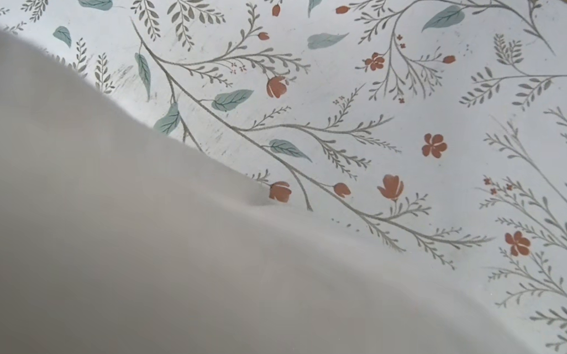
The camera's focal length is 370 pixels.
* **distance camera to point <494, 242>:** 22.2 centimetres
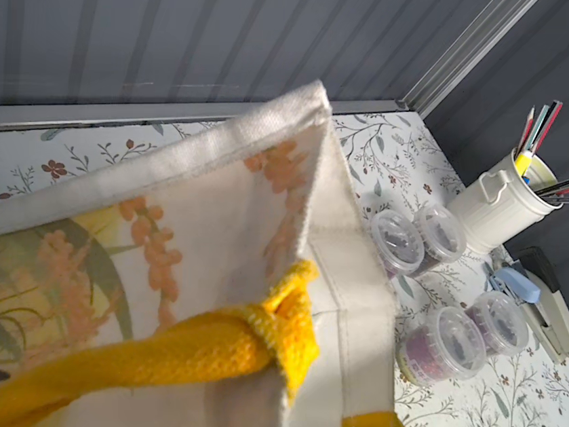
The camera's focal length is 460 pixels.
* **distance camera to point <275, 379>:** 10.5 centimetres
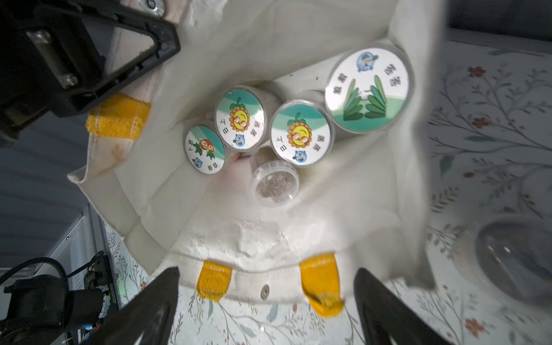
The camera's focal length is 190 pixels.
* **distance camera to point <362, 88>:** 19.8 centimetres
